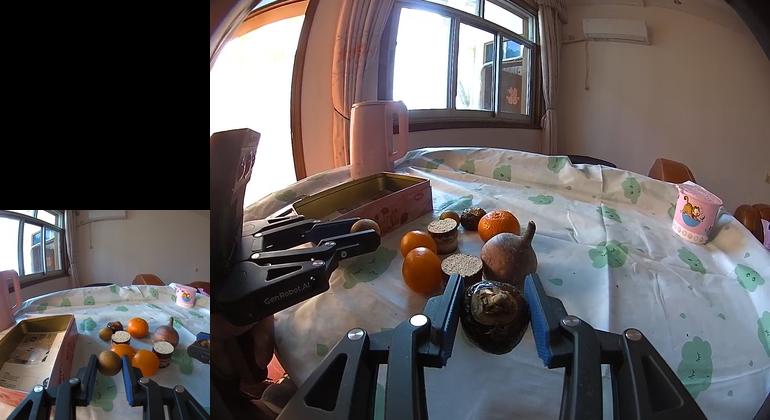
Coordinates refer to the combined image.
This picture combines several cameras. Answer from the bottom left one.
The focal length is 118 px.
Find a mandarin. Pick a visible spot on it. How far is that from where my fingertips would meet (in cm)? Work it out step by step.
Where the fingertips would meet: at (109, 359), depth ≈ 13.1 cm
Mandarin: at (137, 327), depth ≈ 22.6 cm
Ahead = object depth - fingertip depth = 22.6 - 13.1 = 9.5 cm
Right of the fingertips ≈ 5.6 cm
Down from the fingertips ≈ -3.6 cm
Straight-line distance = √(ahead² + right² + down²) = √(9.5² + 5.6² + (-3.6)²) = 11.6 cm
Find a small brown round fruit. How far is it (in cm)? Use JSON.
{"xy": [109, 363], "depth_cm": 10.6}
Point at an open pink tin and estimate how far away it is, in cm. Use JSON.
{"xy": [66, 351], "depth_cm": 16.3}
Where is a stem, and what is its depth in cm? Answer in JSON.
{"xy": [171, 321], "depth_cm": 19.3}
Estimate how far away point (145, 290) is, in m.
0.483
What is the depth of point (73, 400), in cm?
6.3
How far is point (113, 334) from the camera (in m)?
0.201
